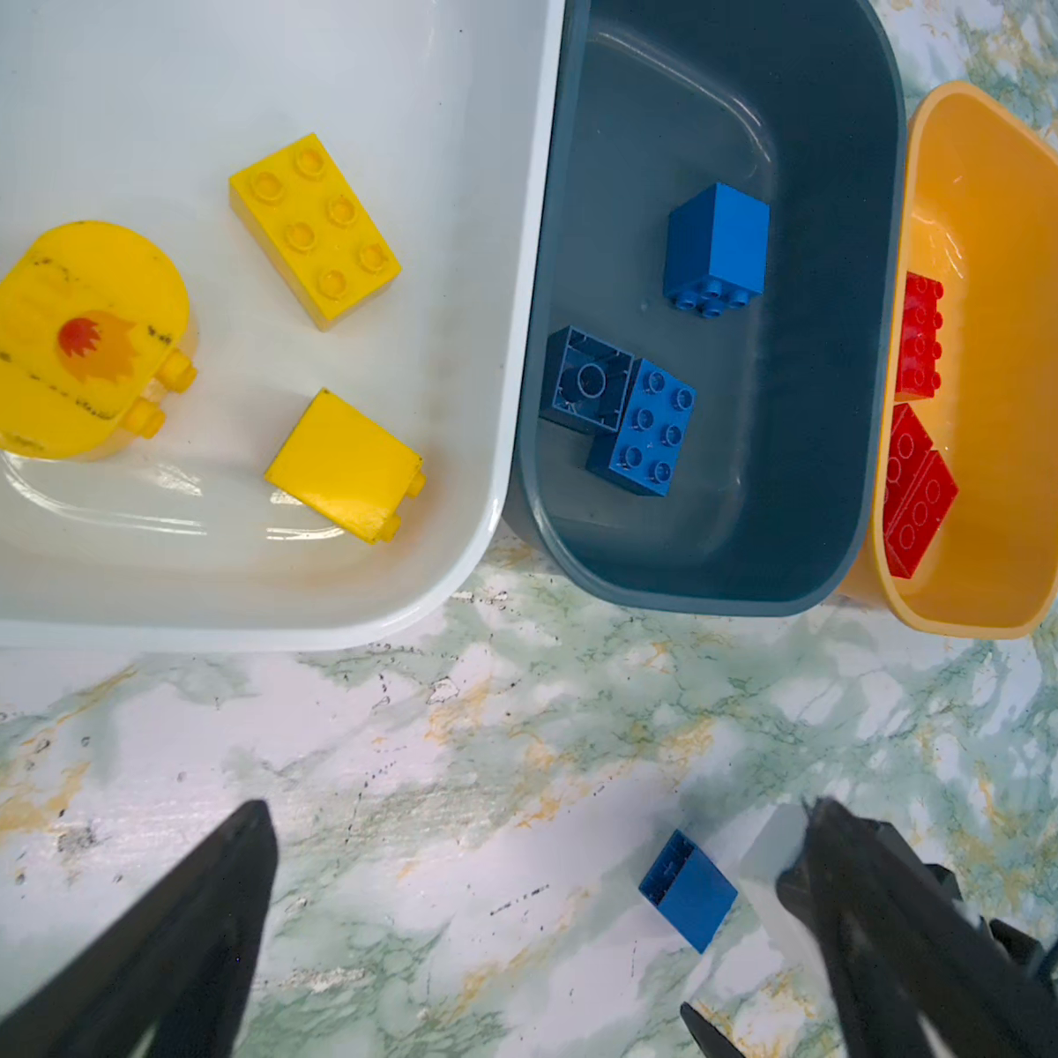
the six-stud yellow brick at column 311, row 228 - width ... 3.4 cm
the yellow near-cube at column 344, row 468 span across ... 3.9 cm
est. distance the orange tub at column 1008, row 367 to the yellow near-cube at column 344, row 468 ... 38.4 cm
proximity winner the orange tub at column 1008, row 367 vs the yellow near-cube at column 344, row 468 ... the yellow near-cube
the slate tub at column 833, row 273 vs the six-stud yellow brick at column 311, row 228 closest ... the six-stud yellow brick
